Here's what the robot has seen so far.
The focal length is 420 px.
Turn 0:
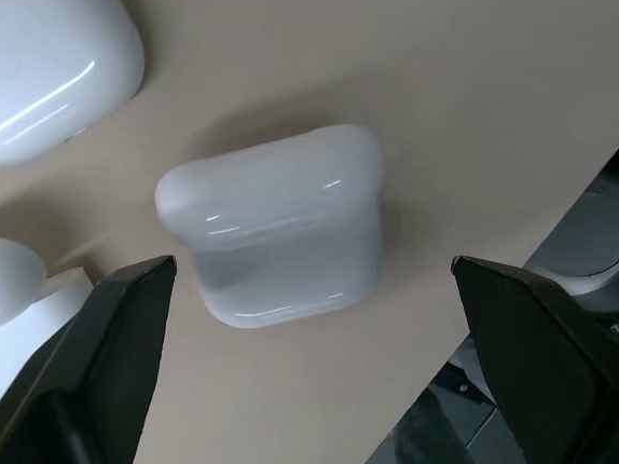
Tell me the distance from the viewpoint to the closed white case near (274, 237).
Depth: 101 mm.
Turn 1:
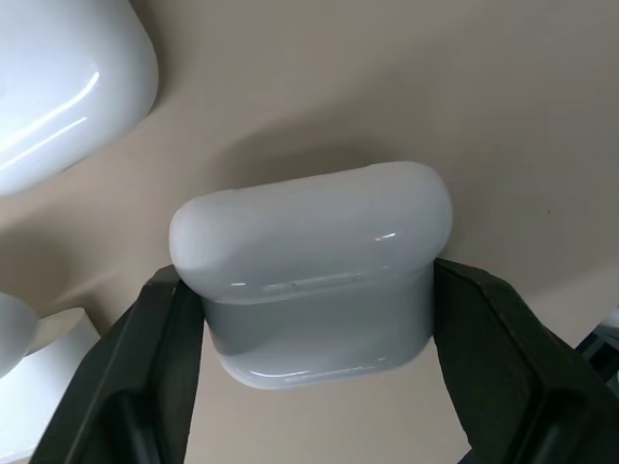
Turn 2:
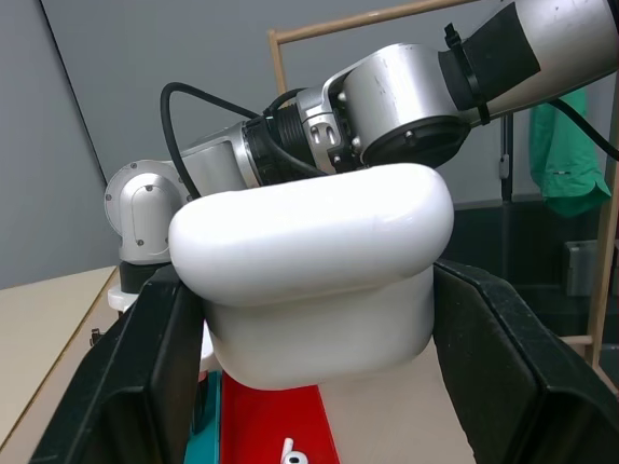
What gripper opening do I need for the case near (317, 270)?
Best guess: 44 mm.
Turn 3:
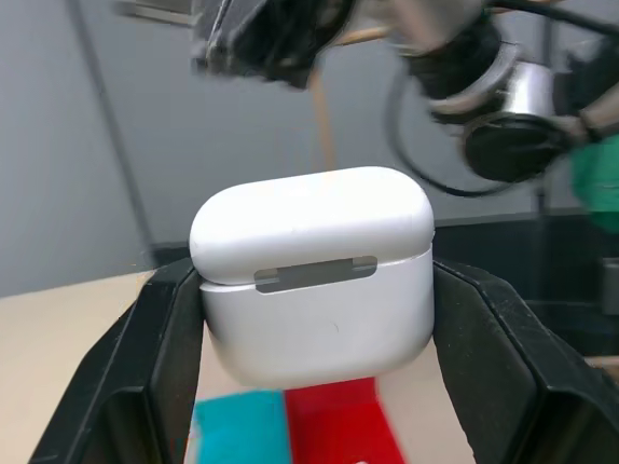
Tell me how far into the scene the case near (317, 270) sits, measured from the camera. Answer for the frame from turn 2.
Roughly 75 mm from the viewpoint.
